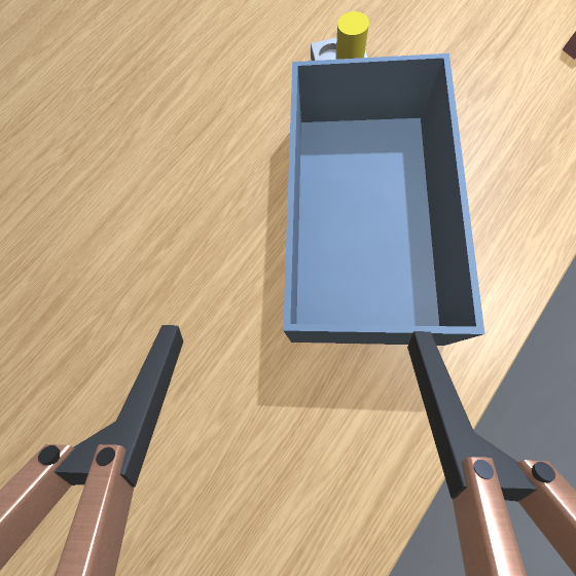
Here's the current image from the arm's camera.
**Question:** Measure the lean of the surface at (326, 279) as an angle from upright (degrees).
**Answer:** 90

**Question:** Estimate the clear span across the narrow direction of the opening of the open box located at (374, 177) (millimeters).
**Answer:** 145

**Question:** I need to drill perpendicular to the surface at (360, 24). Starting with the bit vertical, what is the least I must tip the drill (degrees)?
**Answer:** 0

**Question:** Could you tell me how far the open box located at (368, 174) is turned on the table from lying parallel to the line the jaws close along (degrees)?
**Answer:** 90

